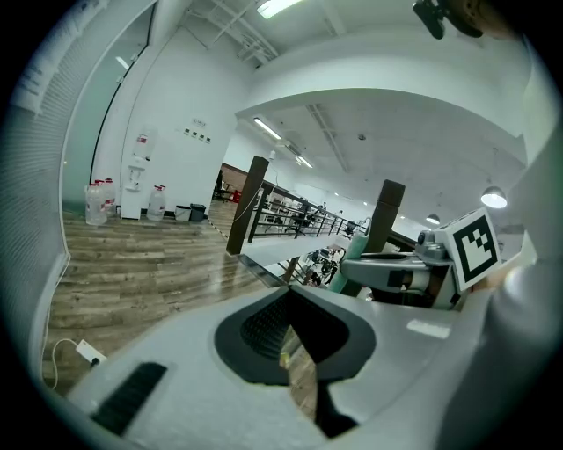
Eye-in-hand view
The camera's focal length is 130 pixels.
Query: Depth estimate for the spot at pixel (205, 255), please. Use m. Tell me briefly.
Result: I'd estimate 1.41 m.
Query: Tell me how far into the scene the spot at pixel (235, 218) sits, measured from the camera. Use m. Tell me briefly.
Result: The camera is 1.60 m from the spot at pixel (235, 218).
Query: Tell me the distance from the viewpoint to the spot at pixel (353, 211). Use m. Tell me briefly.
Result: About 5.63 m from the camera.
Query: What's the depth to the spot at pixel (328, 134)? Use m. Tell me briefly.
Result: It's 3.66 m away.
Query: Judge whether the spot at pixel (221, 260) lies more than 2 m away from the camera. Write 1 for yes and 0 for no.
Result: 0
